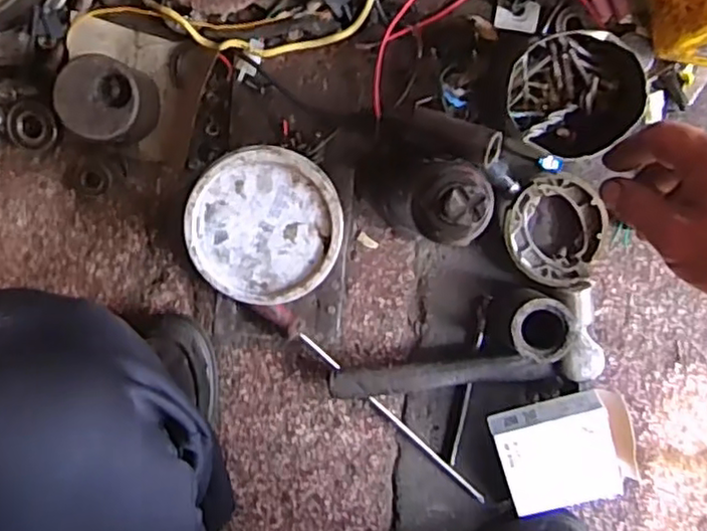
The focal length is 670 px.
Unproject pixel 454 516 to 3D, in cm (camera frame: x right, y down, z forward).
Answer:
(10.1, 25.0, 66.6)

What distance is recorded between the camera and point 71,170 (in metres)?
0.619

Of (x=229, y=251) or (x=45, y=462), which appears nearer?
(x=45, y=462)

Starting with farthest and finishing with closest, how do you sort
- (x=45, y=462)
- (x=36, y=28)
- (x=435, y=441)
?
(x=435, y=441) > (x=36, y=28) > (x=45, y=462)

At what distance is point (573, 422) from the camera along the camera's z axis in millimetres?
597

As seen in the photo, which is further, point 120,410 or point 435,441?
point 435,441

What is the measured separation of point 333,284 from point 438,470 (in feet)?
0.690

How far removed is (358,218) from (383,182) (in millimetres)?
41

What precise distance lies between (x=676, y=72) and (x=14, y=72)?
59.6 cm

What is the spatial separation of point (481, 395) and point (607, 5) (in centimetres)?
37.3

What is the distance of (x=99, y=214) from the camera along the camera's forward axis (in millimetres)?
623

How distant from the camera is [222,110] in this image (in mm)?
614

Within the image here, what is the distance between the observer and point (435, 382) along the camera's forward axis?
2.045 ft

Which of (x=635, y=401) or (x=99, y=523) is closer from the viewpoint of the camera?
(x=99, y=523)

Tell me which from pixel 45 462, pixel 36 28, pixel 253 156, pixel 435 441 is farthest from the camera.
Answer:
pixel 435 441

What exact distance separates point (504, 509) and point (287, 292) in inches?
12.73

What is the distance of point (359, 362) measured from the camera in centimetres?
64.1

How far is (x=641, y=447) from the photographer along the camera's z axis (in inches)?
26.48

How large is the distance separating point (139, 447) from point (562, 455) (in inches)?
17.50

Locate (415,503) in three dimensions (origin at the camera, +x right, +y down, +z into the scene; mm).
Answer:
(61, 236, 663)

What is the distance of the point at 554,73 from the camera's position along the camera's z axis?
0.571 metres

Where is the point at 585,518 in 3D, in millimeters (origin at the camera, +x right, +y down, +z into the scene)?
(234, 254, 672)

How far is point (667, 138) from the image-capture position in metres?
0.369
